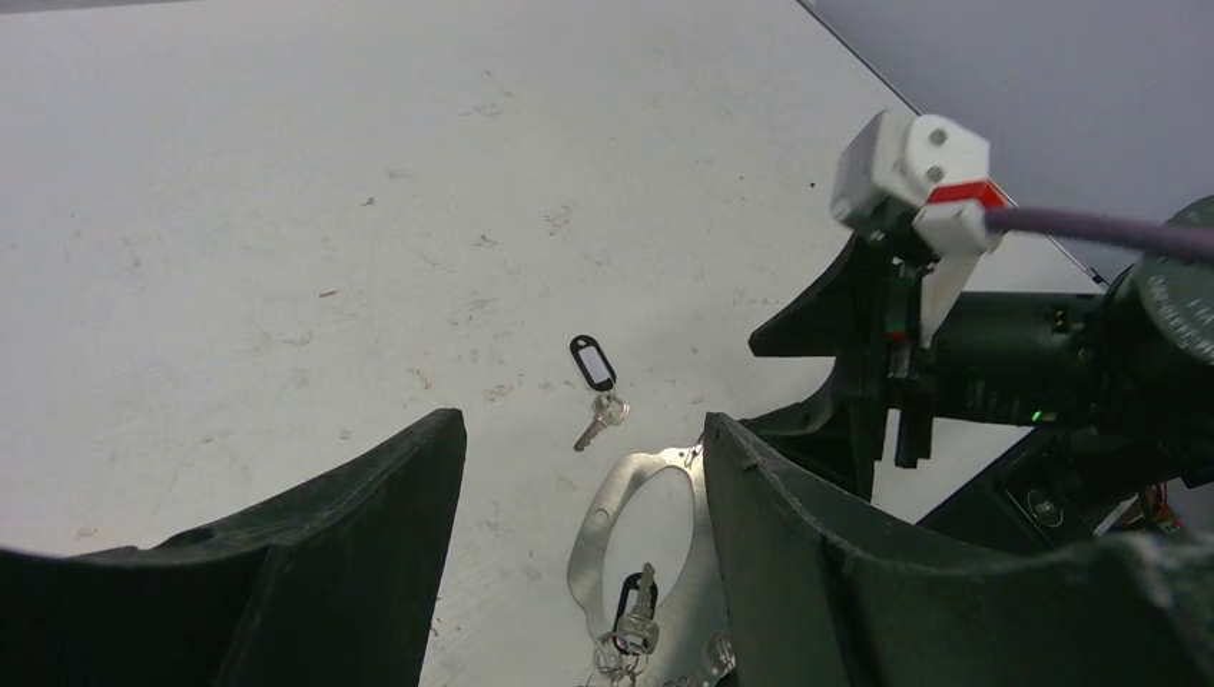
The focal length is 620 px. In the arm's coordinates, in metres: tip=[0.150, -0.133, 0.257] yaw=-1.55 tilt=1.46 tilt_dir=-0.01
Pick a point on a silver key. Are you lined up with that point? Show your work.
Silver key: pixel (609, 408)
Where the gripper would land if lowered vertically: (489, 609)
Error right in the picture ≈ 0.070 m
Error up in the picture ≈ 0.138 m
Picture right, in the arm's axes = (cos(yaw), sin(yaw)) = (cos(-1.55), sin(-1.55)) = (0.021, -1.000)
Picture up, in the arm's axes = (-sin(yaw), cos(yaw)) = (1.000, 0.021)
Move = error right × picture right + error up × picture up = 0.070 × (0.021, -1.000) + 0.138 × (1.000, 0.021) = (0.139, -0.067) m
Target = tip + move = (0.150, -0.133) + (0.139, -0.067) = (0.289, -0.200) m
Distance to move = √(0.139² + (-0.067)²) = 0.154 m
Lined up (within 0.02 m)? 0.154 ≥ 0.02, so no
